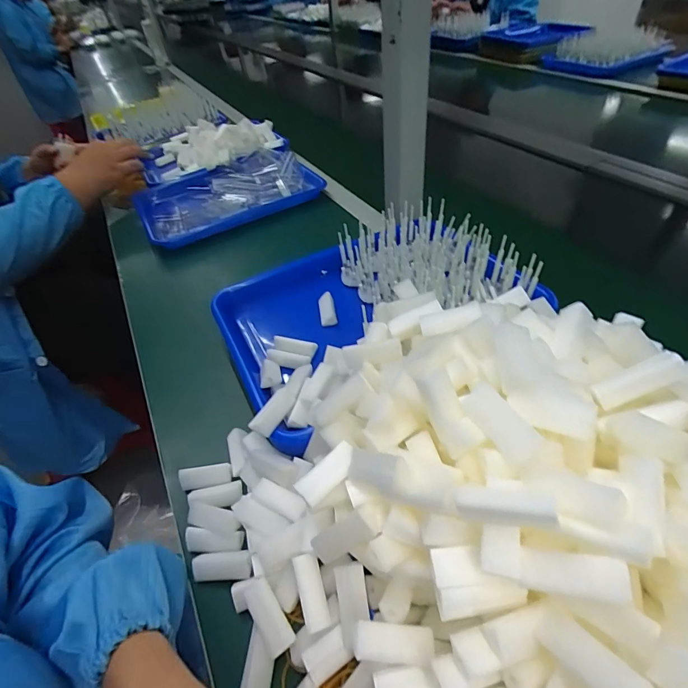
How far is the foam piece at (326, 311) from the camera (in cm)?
46.6
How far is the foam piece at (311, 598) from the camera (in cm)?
28.4
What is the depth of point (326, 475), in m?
0.252
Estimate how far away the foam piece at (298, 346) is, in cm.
42.2
